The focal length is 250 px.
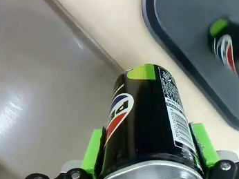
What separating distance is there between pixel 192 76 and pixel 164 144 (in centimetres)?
20.3

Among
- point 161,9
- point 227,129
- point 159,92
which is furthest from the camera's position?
point 227,129

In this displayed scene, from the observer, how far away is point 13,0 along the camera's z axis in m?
0.268

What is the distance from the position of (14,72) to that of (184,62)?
215mm

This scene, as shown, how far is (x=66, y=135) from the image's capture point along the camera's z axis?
340 mm

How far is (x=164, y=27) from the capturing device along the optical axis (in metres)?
0.276

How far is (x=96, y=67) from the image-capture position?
29.8 centimetres

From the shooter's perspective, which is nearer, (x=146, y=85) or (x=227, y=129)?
(x=146, y=85)

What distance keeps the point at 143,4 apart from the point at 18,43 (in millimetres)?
159

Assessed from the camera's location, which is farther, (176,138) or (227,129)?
(227,129)

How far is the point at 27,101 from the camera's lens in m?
0.321

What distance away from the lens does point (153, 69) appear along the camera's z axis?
0.171 metres

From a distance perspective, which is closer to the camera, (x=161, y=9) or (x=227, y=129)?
(x=161, y=9)

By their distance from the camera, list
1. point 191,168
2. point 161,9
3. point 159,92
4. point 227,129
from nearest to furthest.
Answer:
point 191,168, point 159,92, point 161,9, point 227,129

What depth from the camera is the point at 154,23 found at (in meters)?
0.272

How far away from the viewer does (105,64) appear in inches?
11.66

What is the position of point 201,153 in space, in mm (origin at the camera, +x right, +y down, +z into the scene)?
(37, 30, 108)

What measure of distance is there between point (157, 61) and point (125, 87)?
148 mm

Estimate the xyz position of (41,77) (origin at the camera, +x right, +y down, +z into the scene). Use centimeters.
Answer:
(-9.9, -1.5, 30.6)

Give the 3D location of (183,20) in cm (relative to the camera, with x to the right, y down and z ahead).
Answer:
(7.3, -7.9, 27.2)

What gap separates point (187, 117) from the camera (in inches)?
12.79

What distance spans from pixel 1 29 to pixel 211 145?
27.6 centimetres

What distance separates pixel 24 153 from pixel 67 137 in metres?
0.081
